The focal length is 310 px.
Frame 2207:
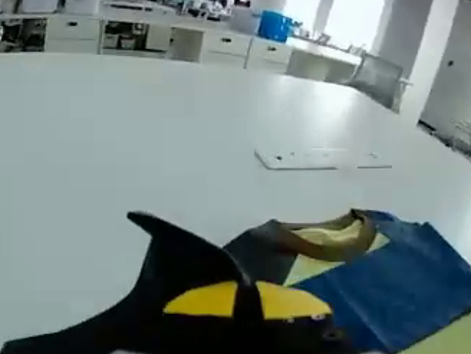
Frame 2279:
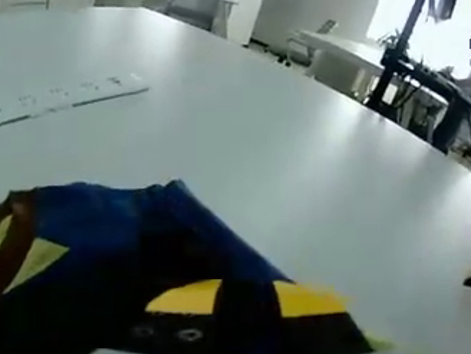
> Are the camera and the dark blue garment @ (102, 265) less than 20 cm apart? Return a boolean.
True
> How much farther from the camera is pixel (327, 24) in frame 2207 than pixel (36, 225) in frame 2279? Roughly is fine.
557 cm.
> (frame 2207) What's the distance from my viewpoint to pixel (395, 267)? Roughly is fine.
29 cm.
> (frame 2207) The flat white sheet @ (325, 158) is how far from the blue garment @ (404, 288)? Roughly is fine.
28 cm.
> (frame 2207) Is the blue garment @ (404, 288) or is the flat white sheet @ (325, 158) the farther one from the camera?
The flat white sheet.
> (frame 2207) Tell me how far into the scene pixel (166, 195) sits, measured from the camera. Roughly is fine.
33 cm.
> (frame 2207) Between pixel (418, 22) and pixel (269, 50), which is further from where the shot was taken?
Pixel (418, 22).
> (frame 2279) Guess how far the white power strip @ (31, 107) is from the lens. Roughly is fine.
26 cm.
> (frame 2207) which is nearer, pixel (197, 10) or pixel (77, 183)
Pixel (77, 183).
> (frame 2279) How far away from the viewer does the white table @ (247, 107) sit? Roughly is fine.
42 cm.
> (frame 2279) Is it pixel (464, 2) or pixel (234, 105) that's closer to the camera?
Pixel (234, 105).
